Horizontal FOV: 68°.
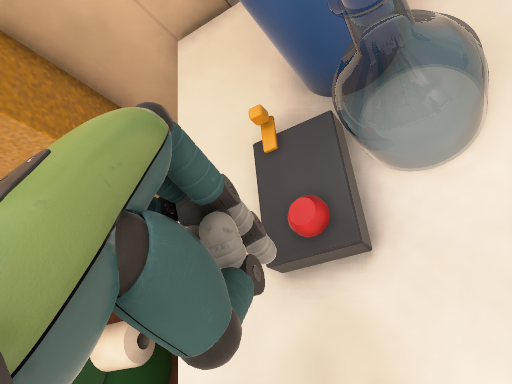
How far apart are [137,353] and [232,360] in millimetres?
570

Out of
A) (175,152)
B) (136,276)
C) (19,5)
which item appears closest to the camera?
(136,276)

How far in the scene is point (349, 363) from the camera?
27.4 cm

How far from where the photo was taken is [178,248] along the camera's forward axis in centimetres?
10.0

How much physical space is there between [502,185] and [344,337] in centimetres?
15.4

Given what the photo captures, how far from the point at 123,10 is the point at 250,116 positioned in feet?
0.97

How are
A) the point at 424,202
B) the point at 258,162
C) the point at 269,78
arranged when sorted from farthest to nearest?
the point at 269,78 → the point at 258,162 → the point at 424,202

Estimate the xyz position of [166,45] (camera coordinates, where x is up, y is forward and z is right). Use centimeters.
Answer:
(21.6, 56.3, -13.2)

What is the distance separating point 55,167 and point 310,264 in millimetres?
242

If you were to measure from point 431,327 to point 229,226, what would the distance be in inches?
7.12

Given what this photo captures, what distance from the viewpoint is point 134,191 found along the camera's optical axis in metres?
0.10

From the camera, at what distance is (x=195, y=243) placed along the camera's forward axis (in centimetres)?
10.7

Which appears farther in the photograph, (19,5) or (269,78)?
(19,5)

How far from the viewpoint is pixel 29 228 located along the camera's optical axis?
78mm

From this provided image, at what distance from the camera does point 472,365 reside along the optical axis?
0.774ft

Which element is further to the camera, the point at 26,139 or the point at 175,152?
the point at 26,139

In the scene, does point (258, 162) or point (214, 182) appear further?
point (258, 162)

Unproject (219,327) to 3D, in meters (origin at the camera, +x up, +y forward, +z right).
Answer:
(-0.041, 0.115, -0.011)

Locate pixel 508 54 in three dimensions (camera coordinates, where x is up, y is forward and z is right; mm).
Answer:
(104, 290, 191)

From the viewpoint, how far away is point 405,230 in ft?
0.94

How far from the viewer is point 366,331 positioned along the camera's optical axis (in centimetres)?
27.5

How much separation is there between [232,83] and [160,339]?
38.1cm

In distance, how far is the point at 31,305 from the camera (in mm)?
69
